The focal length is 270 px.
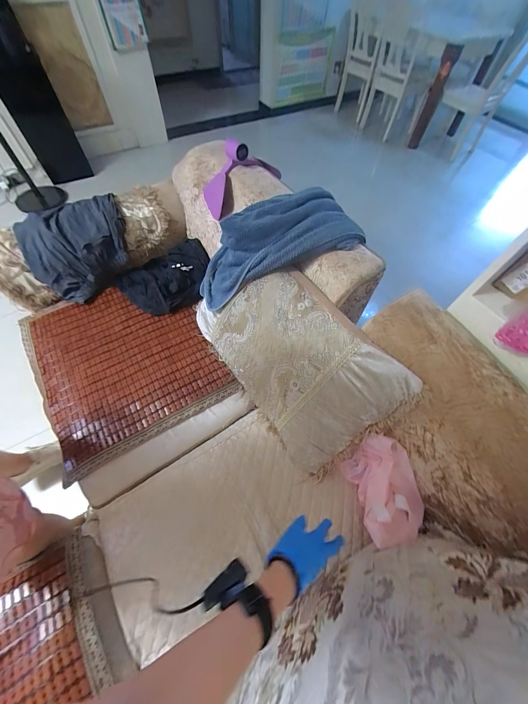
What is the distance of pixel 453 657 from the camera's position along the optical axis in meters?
0.370

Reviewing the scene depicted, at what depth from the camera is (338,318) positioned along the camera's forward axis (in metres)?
0.660

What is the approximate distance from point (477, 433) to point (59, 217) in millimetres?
1409

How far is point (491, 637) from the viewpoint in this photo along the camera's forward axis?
364mm

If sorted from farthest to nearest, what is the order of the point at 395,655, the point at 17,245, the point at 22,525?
the point at 17,245 > the point at 22,525 > the point at 395,655

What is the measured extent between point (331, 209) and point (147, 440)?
84.6 centimetres

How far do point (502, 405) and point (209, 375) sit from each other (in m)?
0.758

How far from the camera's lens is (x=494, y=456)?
0.524 meters

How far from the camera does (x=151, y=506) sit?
0.723 m

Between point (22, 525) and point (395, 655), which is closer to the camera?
point (395, 655)

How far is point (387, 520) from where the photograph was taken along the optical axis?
0.630m

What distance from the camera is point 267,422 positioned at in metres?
0.834

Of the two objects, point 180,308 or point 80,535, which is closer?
point 80,535

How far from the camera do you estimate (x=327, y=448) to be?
27.68 inches

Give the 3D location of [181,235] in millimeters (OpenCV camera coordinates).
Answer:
(-357, -504, 1150)

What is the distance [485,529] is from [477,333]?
422mm

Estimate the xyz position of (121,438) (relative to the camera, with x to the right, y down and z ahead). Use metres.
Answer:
(-0.430, 0.261, 0.802)

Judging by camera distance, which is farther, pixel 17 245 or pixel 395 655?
pixel 17 245

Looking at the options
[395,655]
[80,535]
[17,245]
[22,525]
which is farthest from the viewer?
[17,245]

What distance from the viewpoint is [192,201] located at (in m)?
1.045

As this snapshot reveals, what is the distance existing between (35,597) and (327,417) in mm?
803

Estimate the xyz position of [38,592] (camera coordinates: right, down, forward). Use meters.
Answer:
(-0.526, 0.561, 0.623)

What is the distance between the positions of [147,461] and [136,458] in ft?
0.104
